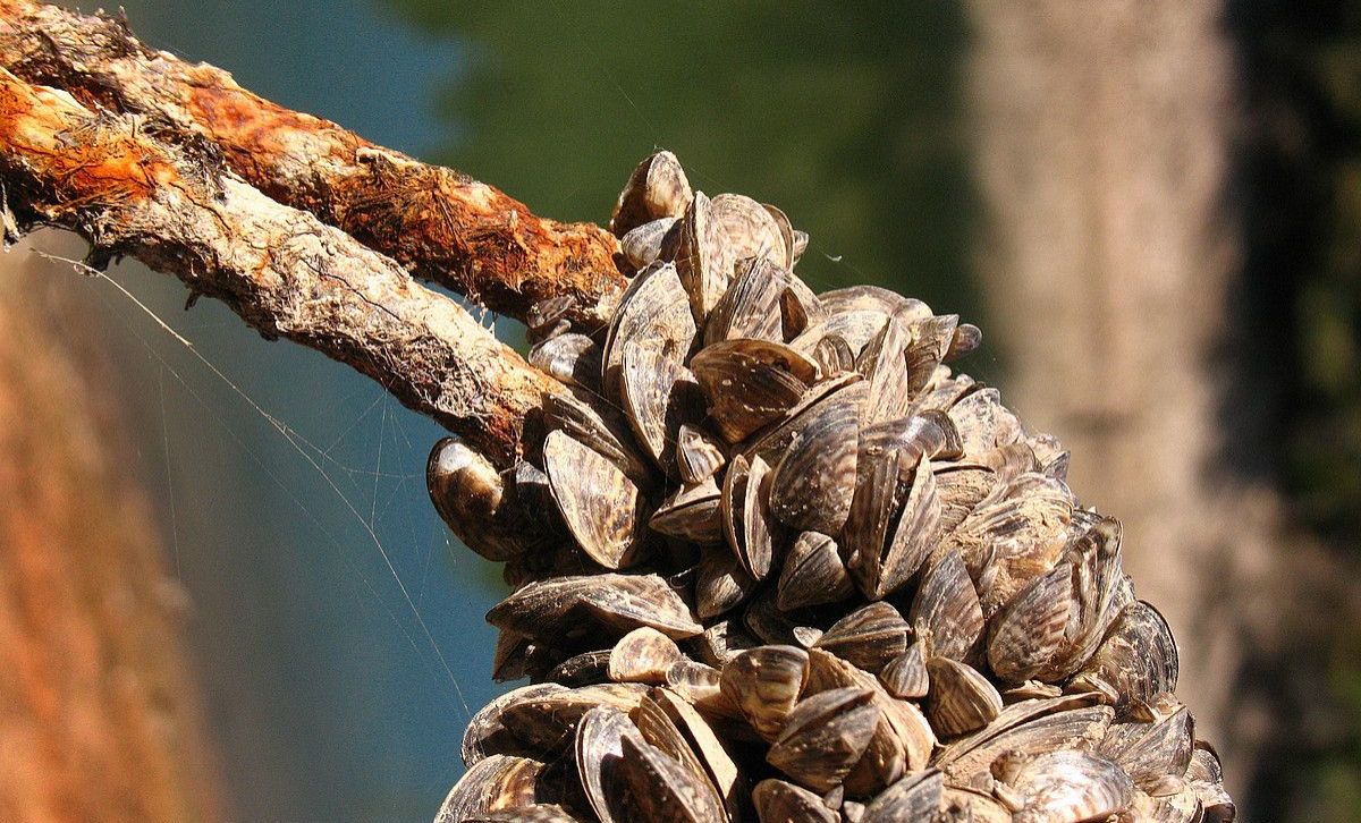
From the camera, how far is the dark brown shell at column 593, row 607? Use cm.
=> about 17.7 centimetres
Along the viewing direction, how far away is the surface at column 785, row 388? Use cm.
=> about 18.2 centimetres
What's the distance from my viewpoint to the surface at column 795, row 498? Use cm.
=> about 17.8 centimetres
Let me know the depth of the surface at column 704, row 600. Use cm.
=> about 18.1 centimetres
